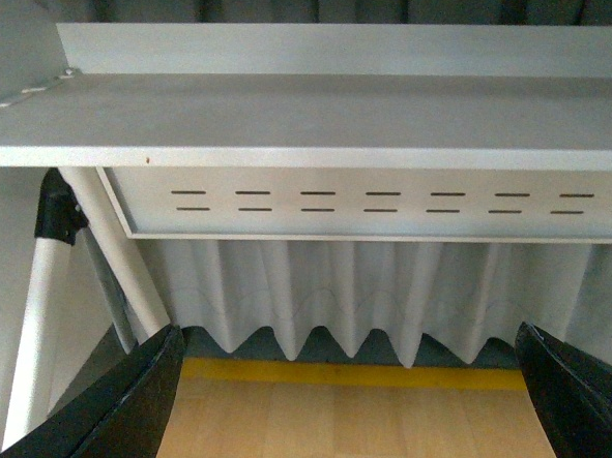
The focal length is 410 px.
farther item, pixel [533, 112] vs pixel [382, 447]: pixel [382, 447]
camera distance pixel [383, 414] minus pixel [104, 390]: 0.662m
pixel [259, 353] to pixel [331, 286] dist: 0.230m
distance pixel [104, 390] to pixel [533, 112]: 0.450m
